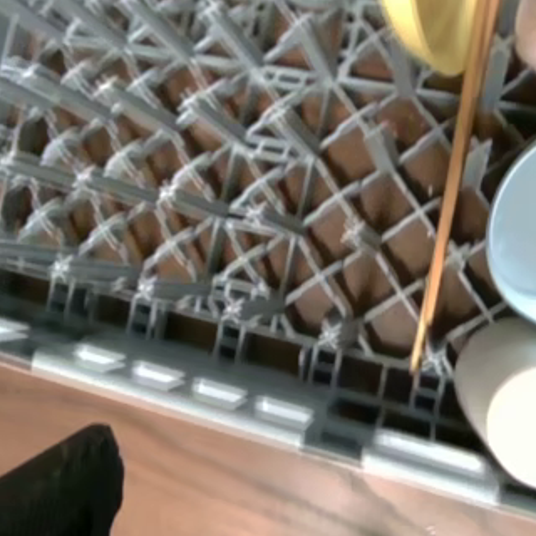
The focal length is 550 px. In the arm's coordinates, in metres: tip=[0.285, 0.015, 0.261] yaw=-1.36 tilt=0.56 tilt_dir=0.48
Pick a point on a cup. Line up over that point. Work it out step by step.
Cup: pixel (531, 391)
Going straight down, the gripper lands at: (397, 353)
Offset right in the picture ≈ 0.064 m
Offset up in the picture ≈ -0.009 m
Picture right, in the arm's axes = (cos(yaw), sin(yaw)) = (cos(-1.36), sin(-1.36)) = (0.209, -0.978)
Picture up, in the arm's axes = (-sin(yaw), cos(yaw)) = (0.978, 0.209)
Move = offset right × picture right + offset up × picture up = 0.064 × (0.209, -0.978) + (-0.009) × (0.978, 0.209) = (0.005, -0.064) m
New position = tip + move = (0.285, 0.015) + (0.005, -0.064) = (0.290, -0.049) m
Distance to move = √(0.005² + (-0.064)²) = 0.064 m
Lined up to begin with (within 0.02 m)? 0.064 ≥ 0.02, so no
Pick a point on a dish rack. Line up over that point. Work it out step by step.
Dish rack: pixel (148, 237)
Going straight down, the gripper lands at: (397, 353)
Offset right in the picture ≈ -0.176 m
Offset up in the picture ≈ 0.079 m
Picture right, in the arm's axes = (cos(yaw), sin(yaw)) = (cos(-1.36), sin(-1.36)) = (0.209, -0.978)
Picture up, in the arm's axes = (-sin(yaw), cos(yaw)) = (0.978, 0.209)
Move = offset right × picture right + offset up × picture up = -0.176 × (0.209, -0.978) + 0.079 × (0.978, 0.209) = (0.040, 0.189) m
New position = tip + move = (0.285, 0.015) + (0.040, 0.189) = (0.325, 0.204) m
Distance to move = √(0.040² + 0.189²) = 0.193 m
Lined up to begin with (within 0.02 m)? 0.193 ≥ 0.02, so no
